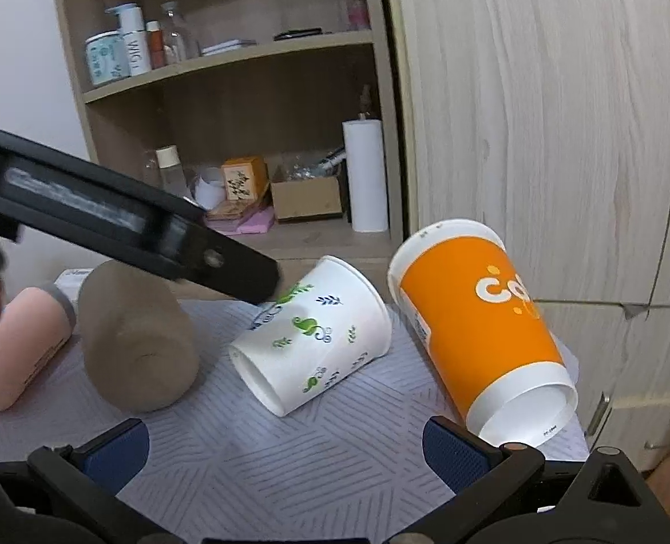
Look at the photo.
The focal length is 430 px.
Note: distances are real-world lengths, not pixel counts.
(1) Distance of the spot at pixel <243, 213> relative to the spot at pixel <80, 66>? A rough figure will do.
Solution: 40 centimetres
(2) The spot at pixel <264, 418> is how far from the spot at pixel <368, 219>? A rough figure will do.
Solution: 48 centimetres
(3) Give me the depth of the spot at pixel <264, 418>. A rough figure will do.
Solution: 24 centimetres
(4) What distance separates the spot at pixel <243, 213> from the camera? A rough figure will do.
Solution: 75 centimetres
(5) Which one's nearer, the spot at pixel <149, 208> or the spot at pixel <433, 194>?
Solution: the spot at pixel <149, 208>
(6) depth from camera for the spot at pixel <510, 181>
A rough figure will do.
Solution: 50 centimetres
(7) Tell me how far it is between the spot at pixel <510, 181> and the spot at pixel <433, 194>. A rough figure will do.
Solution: 10 centimetres
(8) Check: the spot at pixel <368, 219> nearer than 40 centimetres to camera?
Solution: no
